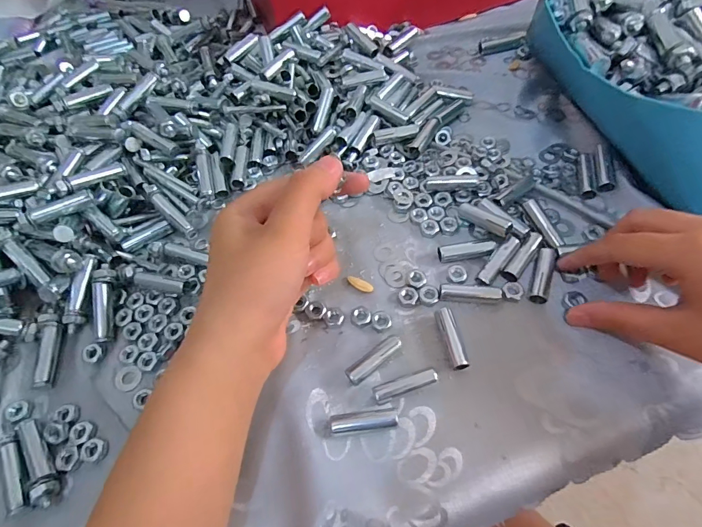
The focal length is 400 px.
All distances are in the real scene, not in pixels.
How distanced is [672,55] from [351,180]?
0.22 metres

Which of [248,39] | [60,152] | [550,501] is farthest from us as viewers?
[550,501]

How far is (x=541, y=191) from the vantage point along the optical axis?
307 millimetres

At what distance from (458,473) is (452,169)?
221 millimetres

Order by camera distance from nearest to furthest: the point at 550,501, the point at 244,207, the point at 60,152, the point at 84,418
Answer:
the point at 244,207
the point at 84,418
the point at 60,152
the point at 550,501

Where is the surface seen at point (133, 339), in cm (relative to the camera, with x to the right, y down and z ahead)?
(-14.9, 5.2, 27.2)

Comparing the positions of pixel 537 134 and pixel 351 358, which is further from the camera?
pixel 537 134

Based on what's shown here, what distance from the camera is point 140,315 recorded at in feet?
0.93

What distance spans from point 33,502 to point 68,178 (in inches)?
8.25

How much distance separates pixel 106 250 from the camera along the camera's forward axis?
0.984 ft

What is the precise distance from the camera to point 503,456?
0.22 meters

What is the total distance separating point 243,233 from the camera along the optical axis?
200 millimetres

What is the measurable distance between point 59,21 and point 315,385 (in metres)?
0.57

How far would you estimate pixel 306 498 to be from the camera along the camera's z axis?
8.38 inches

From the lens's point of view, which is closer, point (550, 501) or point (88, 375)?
point (88, 375)

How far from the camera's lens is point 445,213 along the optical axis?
0.31 metres

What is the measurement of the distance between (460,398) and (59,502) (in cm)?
23.8

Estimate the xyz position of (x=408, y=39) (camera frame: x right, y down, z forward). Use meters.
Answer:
(0.058, -0.226, 0.405)

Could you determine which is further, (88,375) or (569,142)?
(569,142)

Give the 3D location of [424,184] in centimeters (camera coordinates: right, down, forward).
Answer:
(5.9, -6.3, 32.1)

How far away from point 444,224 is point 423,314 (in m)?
0.07

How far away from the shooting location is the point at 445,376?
0.809ft

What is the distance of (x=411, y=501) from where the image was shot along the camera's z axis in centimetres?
21.3
